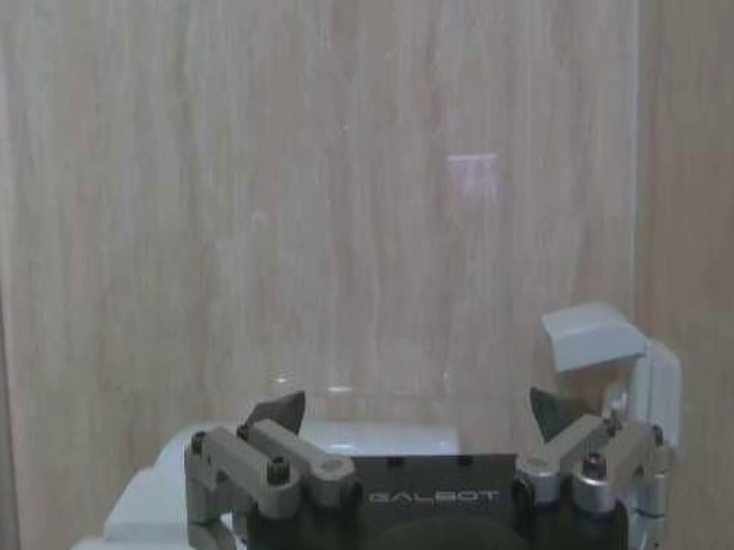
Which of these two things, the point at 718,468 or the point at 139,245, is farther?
the point at 139,245

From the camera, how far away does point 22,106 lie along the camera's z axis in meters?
0.826

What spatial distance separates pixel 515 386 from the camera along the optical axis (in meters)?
0.729

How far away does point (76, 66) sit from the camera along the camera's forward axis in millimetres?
805

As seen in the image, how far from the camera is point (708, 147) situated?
1.614 feet

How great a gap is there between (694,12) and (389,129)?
412 millimetres

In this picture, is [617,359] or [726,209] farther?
[617,359]

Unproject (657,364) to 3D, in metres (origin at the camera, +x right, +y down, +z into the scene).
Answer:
(0.358, 0.083, 0.554)

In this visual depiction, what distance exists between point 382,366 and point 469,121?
32.0 centimetres

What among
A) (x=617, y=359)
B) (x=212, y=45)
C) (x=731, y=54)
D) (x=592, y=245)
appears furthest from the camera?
(x=212, y=45)

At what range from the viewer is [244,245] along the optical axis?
777 mm

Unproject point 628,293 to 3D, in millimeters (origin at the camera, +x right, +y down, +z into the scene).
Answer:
(401, 22, 691)

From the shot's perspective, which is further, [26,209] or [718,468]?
[26,209]

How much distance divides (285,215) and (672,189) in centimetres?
55.7

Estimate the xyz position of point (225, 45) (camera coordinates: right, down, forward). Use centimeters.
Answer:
(-22.4, -27.4, 75.8)

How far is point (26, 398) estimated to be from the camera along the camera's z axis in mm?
864

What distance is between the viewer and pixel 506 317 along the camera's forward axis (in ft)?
2.371

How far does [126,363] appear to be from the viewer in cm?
82.7

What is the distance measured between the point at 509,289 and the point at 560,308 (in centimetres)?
8.1

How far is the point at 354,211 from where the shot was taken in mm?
745

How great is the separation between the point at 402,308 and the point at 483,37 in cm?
33.7

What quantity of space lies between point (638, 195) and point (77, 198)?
903 millimetres

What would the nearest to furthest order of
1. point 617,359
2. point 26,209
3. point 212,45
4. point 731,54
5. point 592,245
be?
point 731,54, point 617,359, point 592,245, point 212,45, point 26,209
